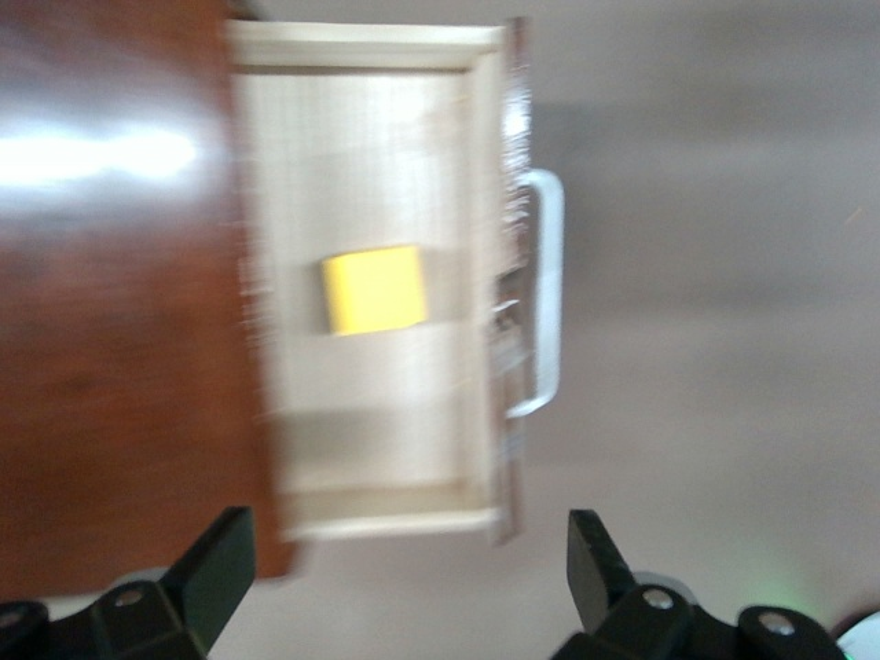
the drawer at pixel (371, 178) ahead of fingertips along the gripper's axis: 8.2 inches.
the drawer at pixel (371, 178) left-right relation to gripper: Left.
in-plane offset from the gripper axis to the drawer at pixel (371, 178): Left by 1.5 inches, up by 5.9 inches.
